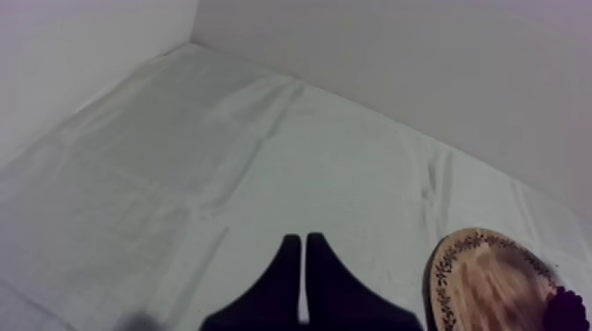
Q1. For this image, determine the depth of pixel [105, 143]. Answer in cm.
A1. 38.7 cm

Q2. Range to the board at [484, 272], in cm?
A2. 36.6 cm

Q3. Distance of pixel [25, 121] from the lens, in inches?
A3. 13.3 in

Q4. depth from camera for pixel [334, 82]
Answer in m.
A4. 0.624 m

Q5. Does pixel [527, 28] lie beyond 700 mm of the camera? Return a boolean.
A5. False

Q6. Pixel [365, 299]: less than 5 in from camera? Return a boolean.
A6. True

